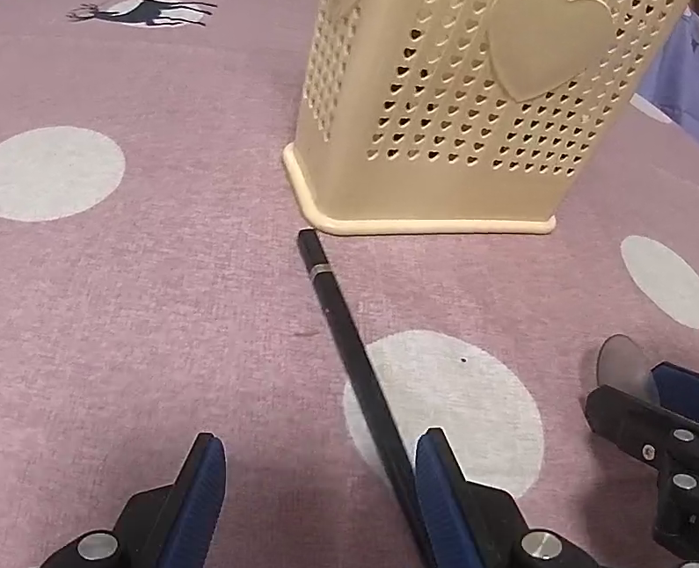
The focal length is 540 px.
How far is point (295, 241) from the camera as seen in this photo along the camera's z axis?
207 millimetres

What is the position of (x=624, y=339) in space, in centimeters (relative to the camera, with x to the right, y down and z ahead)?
(11.4, 2.2, 20.2)

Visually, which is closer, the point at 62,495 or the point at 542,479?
the point at 62,495

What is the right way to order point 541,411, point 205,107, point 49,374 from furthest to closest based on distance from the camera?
1. point 205,107
2. point 541,411
3. point 49,374

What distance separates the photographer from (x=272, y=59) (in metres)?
0.32

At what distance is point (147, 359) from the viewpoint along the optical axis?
0.509 feet

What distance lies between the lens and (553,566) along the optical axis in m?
0.07

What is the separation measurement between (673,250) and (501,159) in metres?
0.16

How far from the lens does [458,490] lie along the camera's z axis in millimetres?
91

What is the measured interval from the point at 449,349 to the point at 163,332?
9.8 centimetres

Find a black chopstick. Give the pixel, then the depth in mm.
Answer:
(364, 367), 168 mm

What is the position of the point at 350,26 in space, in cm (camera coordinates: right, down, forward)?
(0.1, -8.5, 16.5)

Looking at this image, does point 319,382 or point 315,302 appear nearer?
point 319,382

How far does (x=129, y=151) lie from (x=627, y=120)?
1.380 ft

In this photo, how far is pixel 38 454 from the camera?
12.4 centimetres

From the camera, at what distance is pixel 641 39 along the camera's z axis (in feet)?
0.58

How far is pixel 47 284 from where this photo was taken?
0.534 feet

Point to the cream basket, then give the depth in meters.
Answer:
(461, 86), 0.179 meters

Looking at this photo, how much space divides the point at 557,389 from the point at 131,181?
0.19 m
